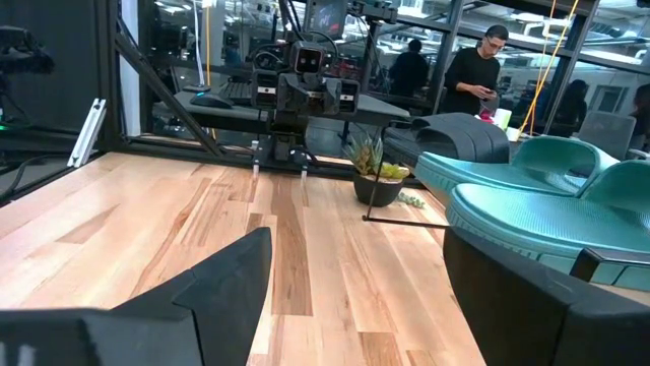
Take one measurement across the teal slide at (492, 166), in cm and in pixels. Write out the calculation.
Physical span ≈ 16.5 cm
Edges: (416, 166), (608, 166)
Apparent span = 608 - 416 = 192 px
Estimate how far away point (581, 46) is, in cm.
350.9
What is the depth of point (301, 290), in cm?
37.6
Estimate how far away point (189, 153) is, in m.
0.72
